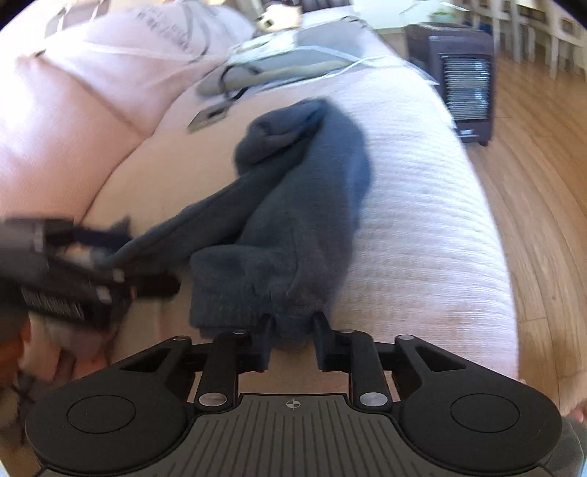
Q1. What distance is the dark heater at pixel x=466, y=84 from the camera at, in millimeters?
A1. Roughly 599 mm.

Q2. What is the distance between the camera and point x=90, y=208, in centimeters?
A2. Close to 41.6 cm.

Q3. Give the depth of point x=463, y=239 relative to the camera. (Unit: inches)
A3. About 7.1 in.

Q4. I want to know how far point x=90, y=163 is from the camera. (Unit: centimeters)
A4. 43.8 cm or so.

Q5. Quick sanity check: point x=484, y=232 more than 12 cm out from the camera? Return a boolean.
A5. true

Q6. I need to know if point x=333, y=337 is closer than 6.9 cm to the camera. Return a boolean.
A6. false

